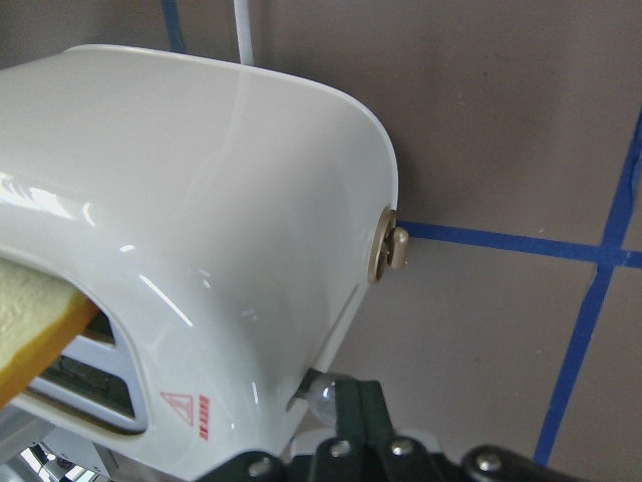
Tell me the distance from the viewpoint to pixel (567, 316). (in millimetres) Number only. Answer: 273
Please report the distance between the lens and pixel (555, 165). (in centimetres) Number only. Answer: 23.2
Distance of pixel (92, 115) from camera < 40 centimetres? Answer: Yes
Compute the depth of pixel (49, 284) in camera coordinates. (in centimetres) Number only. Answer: 16.4
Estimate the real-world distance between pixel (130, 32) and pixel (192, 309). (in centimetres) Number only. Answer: 22.3
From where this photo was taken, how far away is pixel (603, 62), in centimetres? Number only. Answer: 20.2
